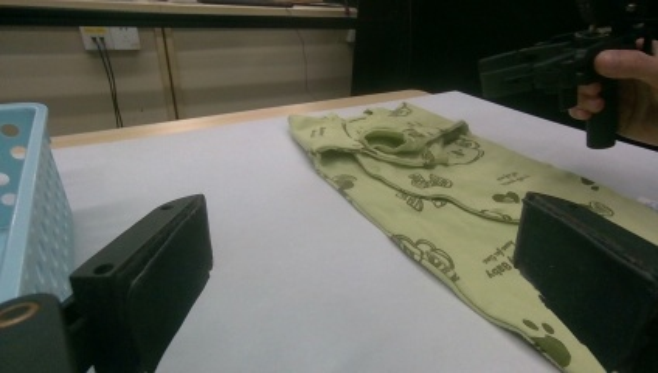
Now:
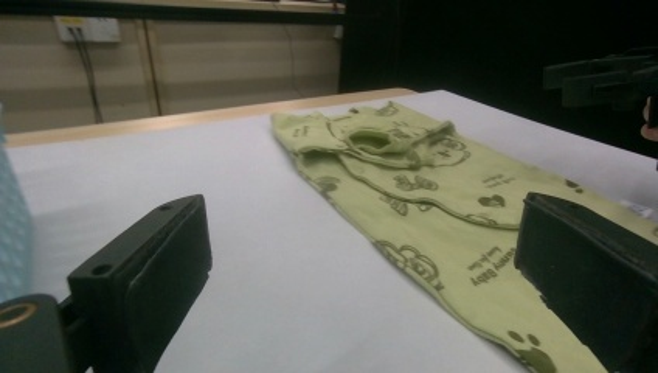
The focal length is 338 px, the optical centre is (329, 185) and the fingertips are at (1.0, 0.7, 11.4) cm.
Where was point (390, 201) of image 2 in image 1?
[406, 197]
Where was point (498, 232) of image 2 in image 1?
[513, 227]
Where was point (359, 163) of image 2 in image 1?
[374, 162]
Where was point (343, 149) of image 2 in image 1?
[359, 149]
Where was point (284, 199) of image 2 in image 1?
[302, 197]
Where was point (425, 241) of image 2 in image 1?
[441, 235]
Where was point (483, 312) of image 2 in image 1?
[498, 302]
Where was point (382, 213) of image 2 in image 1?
[398, 209]
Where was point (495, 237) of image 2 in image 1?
[510, 231]
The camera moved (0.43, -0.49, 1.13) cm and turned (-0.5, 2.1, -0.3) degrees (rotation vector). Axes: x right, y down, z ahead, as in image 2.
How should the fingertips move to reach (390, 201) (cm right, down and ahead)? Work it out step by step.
Match in image 1: (406, 197)
Lens distortion: small
With the camera's turn undone = (406, 197) rotated by (0.5, -2.1, 0.3) degrees = (393, 194)
Shift in y = 194 − 201 = -7 px, too small to triangulate
Depth by eye ≈ 27.9 cm
Right of the camera = (x − centre x) × depth / focal length = (390 − 329) × 27.9 / 338 = 5.0 cm
Down from the camera = (y − centre y) × depth / focal length = (201 − 185) × 27.9 / 338 = 1.3 cm
Offset = (right, down, depth) − fingertips = (5.0, 1.3, 27.9) − (1.0, 0.7, 11.4) = (4.0, 0.6, 16.5) cm
Would the fingertips close on that exact spot? no
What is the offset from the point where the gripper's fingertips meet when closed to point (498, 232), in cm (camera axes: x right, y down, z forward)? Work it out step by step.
Match in image 1: (513, 227)
Lens distortion: small
With the camera's turn undone = (513, 227) rotated by (0.5, -2.1, 0.3) degrees = (497, 224)
Shift in y = 224 − 232 = -8 px, too small to triangulate
Depth by eye ≈ 25.6 cm
Right of the camera = (x − centre x) × depth / focal length = (498 − 329) × 25.6 / 338 = 12.8 cm
Down from the camera = (y − centre y) × depth / focal length = (232 − 185) × 25.6 / 338 = 3.6 cm
Offset = (right, down, depth) − fingertips = (12.8, 3.6, 25.6) − (1.0, 0.7, 11.4) = (11.8, 2.9, 14.2) cm
Would the fingertips close on that exact spot? no
